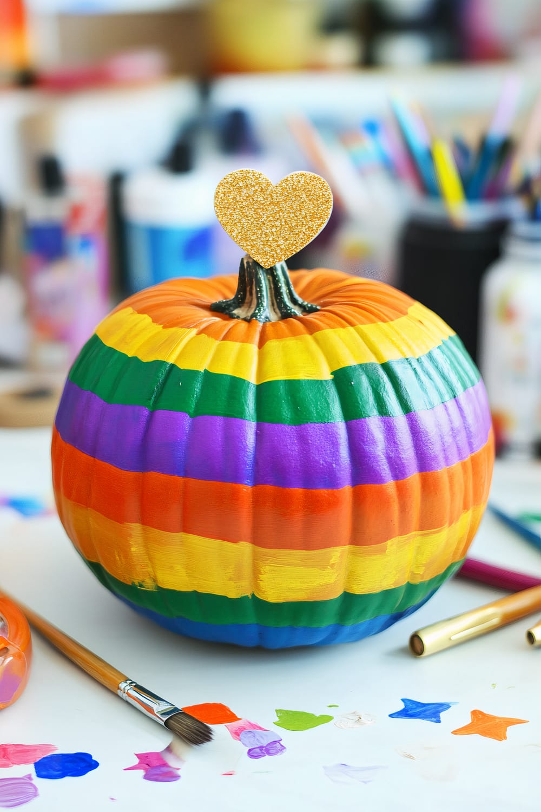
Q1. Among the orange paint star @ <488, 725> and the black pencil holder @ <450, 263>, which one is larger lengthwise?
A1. black pencil holder

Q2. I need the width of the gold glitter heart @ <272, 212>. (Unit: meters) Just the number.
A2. 0.049

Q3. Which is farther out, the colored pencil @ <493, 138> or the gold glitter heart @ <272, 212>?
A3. colored pencil

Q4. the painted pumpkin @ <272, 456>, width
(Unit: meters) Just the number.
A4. 0.181

